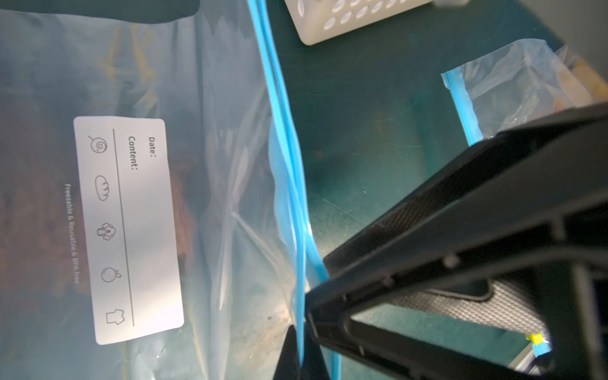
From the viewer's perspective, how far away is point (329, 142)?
176mm

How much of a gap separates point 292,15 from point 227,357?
0.244 metres

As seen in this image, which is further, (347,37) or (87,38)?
(347,37)

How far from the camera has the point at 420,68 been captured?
0.196m

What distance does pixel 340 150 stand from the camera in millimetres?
179

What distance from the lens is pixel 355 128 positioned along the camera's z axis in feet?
0.596

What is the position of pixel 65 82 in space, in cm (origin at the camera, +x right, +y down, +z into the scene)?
(-14.6, -7.1, 13.2)

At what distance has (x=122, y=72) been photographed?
0.139m

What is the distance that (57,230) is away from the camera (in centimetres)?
13.3

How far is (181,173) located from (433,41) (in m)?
0.246

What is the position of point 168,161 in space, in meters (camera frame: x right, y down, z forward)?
(-0.091, -0.027, 0.146)

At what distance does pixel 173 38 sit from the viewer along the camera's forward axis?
0.146 meters

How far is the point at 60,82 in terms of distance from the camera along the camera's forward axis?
0.132 m

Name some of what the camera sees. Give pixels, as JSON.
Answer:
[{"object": "blue zipper strip", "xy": [286, 148]}]

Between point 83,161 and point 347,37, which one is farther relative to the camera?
point 347,37

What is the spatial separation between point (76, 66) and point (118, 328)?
0.160 meters

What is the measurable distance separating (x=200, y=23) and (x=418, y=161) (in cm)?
20.3
